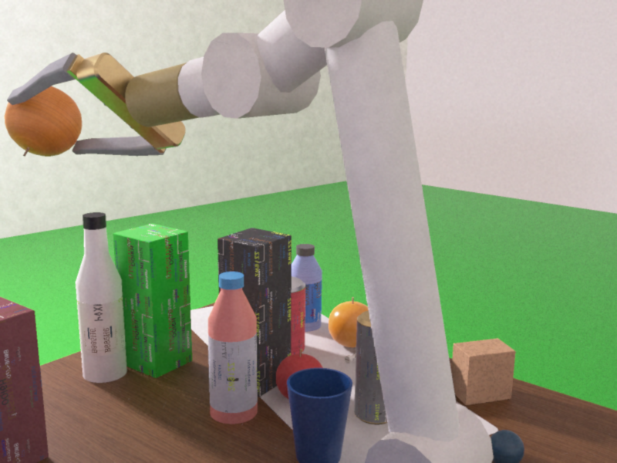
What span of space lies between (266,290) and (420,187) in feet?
1.526

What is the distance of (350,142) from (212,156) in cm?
471.6

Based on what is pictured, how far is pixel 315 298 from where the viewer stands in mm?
1130

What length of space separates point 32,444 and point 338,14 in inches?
23.41

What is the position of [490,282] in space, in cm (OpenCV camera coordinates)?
(91.1, 25.6, 346.9)

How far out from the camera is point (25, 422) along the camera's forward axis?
0.754 m

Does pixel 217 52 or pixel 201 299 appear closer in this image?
pixel 217 52

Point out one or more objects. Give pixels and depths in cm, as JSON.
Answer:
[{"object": "bottle", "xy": [99, 306], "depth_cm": 93.2}]

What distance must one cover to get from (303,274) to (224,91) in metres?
0.613

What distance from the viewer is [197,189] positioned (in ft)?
16.573

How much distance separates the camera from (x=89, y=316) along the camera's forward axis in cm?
93.6

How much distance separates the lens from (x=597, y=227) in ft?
15.061

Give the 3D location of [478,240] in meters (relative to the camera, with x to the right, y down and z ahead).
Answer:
(1.038, 0.054, 4.241)

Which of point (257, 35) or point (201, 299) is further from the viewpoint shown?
point (201, 299)

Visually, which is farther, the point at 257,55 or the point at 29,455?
the point at 29,455

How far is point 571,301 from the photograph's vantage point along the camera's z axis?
10.582 feet

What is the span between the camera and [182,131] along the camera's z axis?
0.671 m

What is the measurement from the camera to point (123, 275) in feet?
3.181
